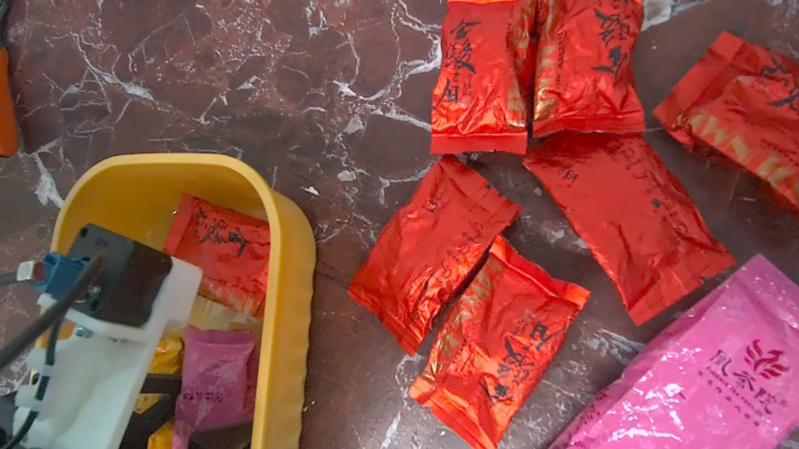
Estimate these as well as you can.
Width-wise, the red tea bag at column 500, row 340 comes in at 54 millimetres.
Along its longest axis, the red tea bag at column 500, row 340 measures 93 millimetres.
